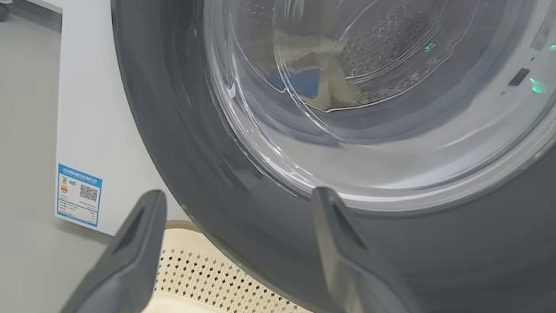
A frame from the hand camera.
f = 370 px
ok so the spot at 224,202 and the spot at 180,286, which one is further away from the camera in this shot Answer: the spot at 180,286
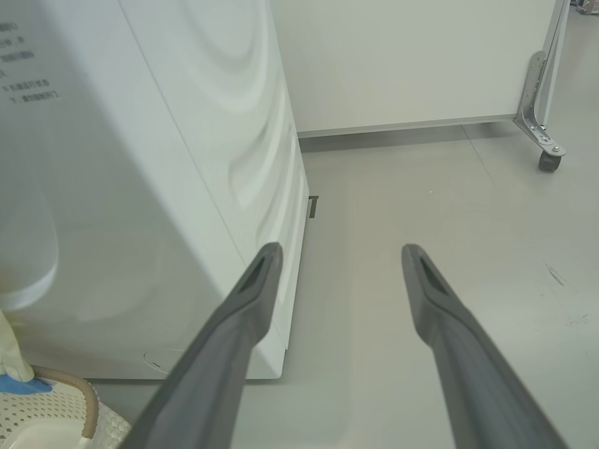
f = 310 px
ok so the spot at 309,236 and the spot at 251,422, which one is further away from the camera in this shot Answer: the spot at 309,236
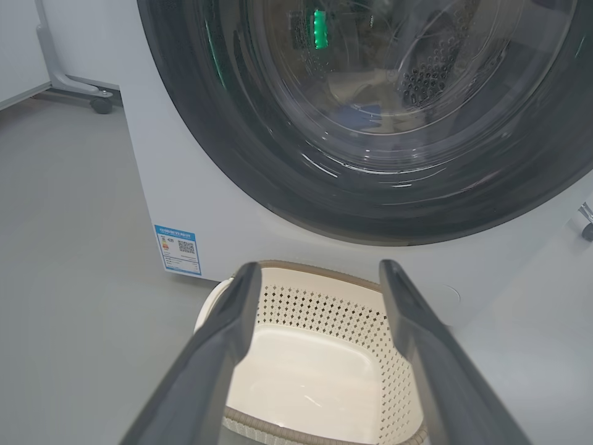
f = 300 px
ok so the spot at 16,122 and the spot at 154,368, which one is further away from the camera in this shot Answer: the spot at 16,122
